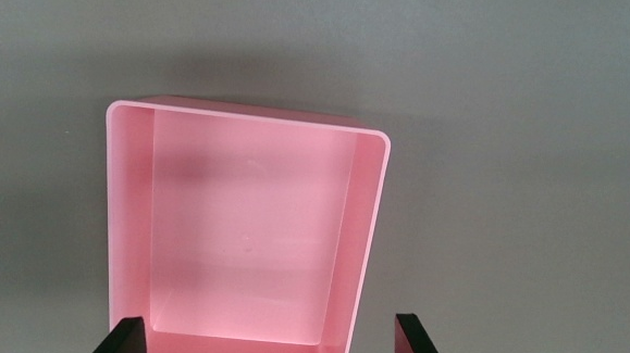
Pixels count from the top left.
Could you estimate how far the pink bin at (244, 205) is from the fingertips of the gripper?
1. 325 millimetres
2. 154 millimetres
1. 325 millimetres

